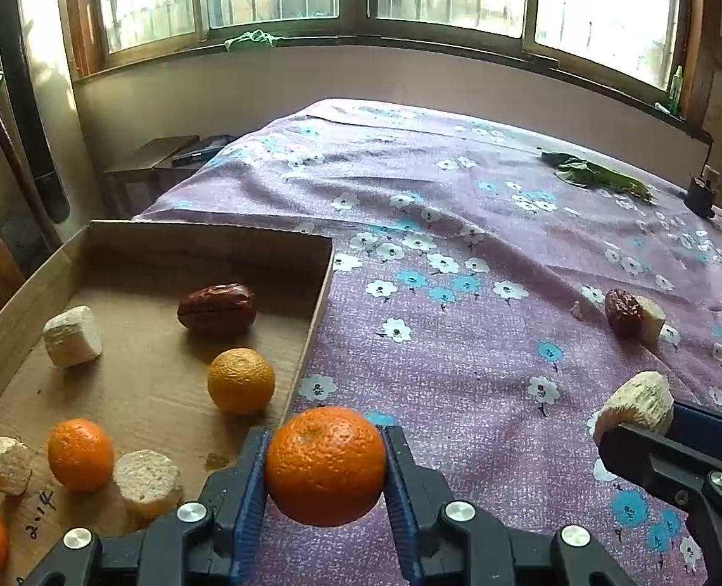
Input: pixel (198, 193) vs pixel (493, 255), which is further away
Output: Pixel (198, 193)
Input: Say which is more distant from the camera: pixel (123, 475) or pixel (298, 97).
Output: Pixel (298, 97)
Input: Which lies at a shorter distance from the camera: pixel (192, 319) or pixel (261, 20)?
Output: Pixel (192, 319)
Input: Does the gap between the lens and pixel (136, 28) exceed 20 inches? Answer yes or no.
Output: Yes
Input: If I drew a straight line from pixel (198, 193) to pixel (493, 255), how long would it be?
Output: About 11.7 inches
